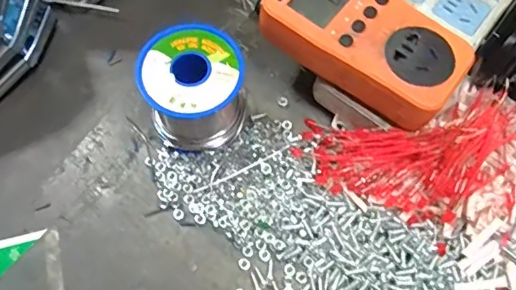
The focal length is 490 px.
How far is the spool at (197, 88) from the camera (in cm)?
32.8
